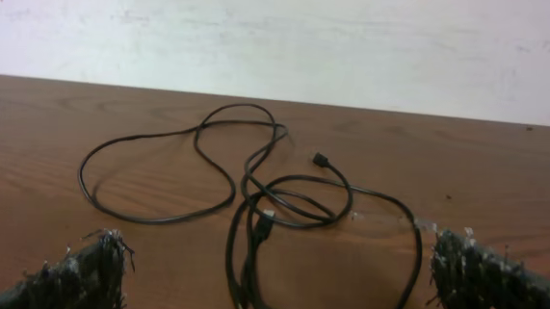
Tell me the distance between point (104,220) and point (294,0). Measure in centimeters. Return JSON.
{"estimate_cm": 43.5}
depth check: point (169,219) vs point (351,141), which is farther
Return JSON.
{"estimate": "point (351,141)"}
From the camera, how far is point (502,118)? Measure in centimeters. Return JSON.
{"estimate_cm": 56.0}
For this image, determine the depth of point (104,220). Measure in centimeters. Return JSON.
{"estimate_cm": 32.9}
